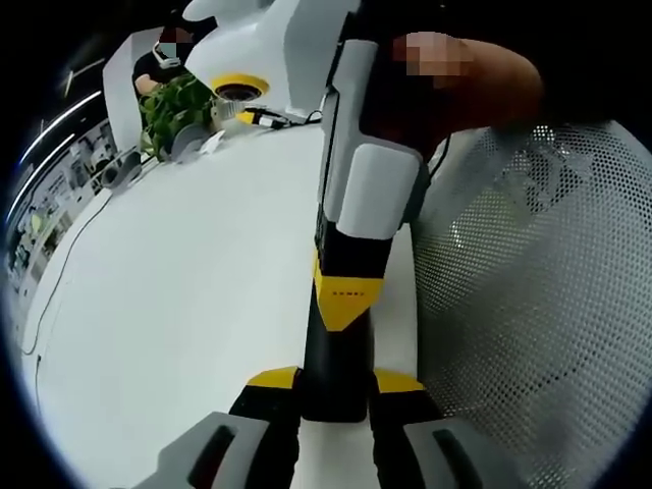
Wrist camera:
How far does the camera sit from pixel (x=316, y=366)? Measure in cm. 10.7 centimeters
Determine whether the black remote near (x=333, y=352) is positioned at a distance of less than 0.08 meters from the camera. no
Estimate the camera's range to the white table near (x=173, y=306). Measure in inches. 5.7 inches
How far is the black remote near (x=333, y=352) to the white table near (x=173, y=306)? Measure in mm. 146 millimeters
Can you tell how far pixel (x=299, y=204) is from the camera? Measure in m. 0.232 meters
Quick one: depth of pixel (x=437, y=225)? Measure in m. 0.167 meters
